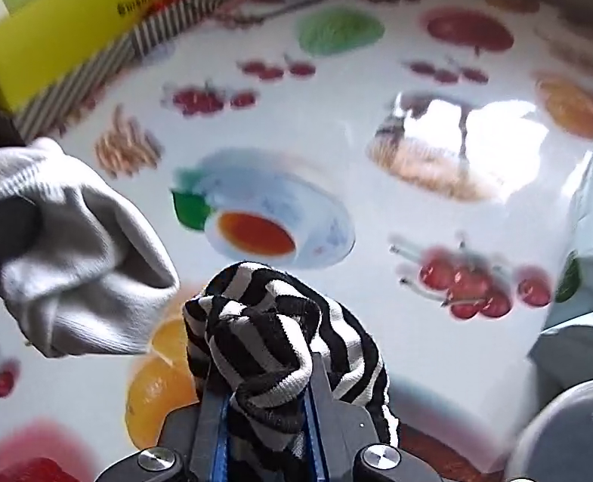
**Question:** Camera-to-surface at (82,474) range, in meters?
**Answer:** 0.178

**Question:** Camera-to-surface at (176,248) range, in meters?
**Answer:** 0.257

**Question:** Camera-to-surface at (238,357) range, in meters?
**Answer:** 0.096

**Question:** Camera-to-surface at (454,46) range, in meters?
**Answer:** 0.368

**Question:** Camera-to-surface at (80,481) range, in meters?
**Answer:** 0.176

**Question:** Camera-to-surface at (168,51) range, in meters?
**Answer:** 0.413

